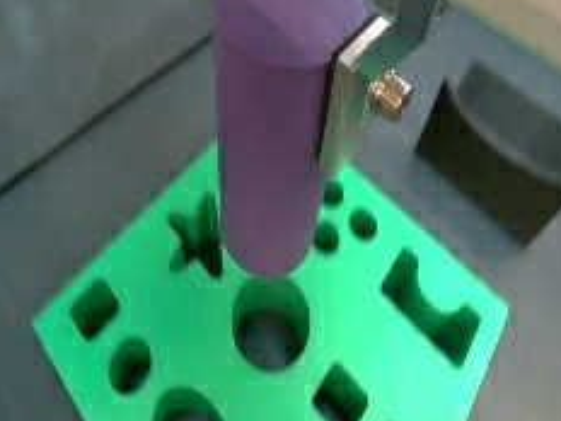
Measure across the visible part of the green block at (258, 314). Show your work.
Real span: about 31.3 cm
Edge pixels: (42, 314), (506, 314)
Span in the image = 506 - 42 = 464 px
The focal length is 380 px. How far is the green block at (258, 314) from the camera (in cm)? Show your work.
Depth = focal length * real span / span in the image = 380 * 31.3 / 464 = 25.6 cm
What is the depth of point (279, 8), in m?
0.119
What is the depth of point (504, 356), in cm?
29.3
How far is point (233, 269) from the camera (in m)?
0.267
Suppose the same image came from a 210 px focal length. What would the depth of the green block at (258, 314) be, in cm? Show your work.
Depth = focal length * real span / span in the image = 210 * 31.3 / 464 = 14.2 cm
